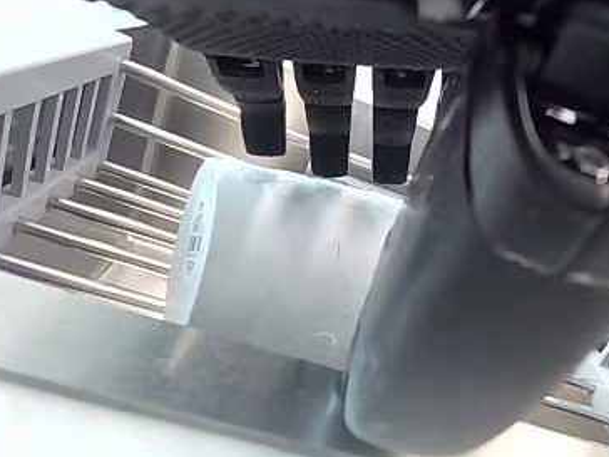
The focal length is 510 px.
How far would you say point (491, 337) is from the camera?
0.212ft

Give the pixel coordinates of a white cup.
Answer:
[285,265]

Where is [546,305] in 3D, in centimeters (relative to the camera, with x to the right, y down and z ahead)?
(2.9, 0.9, 5.8)

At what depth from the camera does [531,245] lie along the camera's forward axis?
0.053m

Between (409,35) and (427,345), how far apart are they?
0.043 m

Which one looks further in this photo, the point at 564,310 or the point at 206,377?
the point at 206,377

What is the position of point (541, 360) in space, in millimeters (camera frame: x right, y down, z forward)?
(32, 18, 66)

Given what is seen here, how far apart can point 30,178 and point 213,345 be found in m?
0.178

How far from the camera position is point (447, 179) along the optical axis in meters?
0.059

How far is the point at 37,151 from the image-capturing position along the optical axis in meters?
0.253

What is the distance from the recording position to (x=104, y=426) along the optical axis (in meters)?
0.112

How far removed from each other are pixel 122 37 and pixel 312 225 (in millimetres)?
199

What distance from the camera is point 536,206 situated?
49mm

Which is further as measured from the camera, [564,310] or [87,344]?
[87,344]

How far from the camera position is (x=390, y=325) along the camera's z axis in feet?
0.251

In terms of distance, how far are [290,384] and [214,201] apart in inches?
2.55

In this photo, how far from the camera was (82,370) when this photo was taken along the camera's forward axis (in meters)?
0.114

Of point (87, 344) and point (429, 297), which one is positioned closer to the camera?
point (429, 297)
